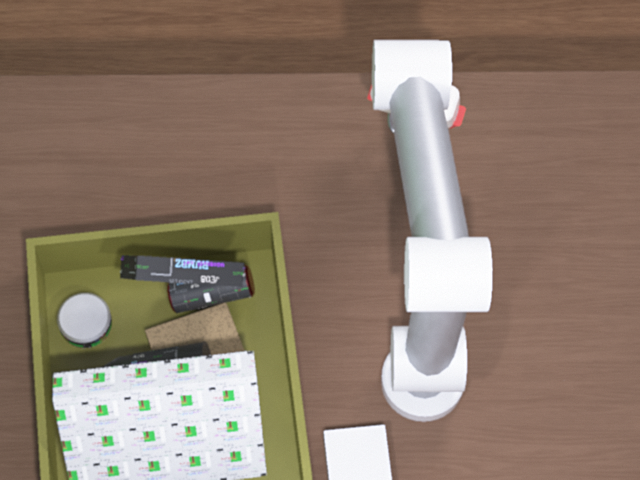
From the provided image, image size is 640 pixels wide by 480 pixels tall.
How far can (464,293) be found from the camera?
7.310ft

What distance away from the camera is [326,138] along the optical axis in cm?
285.2

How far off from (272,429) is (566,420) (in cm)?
46.8

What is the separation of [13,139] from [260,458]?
739mm

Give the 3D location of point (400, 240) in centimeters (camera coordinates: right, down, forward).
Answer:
(13.4, 0.1, 278.0)

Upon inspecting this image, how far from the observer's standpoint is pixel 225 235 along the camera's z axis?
8.830ft

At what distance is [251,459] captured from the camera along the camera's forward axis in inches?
98.59

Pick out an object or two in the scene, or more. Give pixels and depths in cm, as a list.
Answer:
- box [162,420]: 243.8 cm

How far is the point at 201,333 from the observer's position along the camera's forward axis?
8.743ft

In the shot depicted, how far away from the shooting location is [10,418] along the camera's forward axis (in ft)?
8.68

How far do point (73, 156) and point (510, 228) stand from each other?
2.447ft

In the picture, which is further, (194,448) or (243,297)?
(243,297)

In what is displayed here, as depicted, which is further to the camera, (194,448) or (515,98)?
(515,98)

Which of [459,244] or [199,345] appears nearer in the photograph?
[459,244]

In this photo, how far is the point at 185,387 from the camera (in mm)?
2405

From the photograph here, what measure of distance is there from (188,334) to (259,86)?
485 millimetres

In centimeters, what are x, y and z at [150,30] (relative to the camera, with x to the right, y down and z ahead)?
(-36.9, -45.7, 364.7)

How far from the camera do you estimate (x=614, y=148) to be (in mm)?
2856
